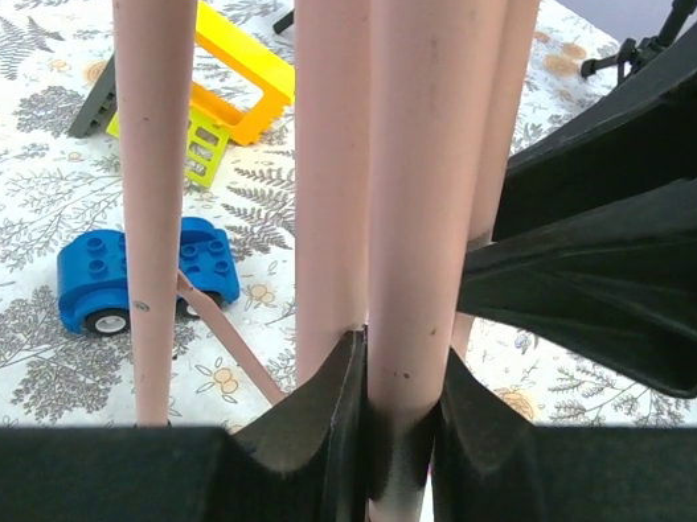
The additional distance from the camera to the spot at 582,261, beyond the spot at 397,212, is 0.058 m.
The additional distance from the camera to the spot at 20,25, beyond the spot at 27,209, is 0.127 m.
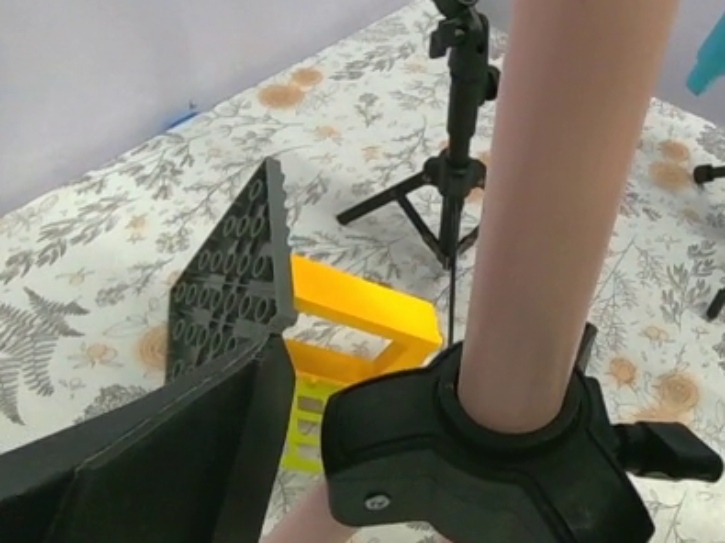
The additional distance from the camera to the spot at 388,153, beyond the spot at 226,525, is 0.556 m.
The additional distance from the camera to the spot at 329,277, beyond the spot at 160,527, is 0.337 m.
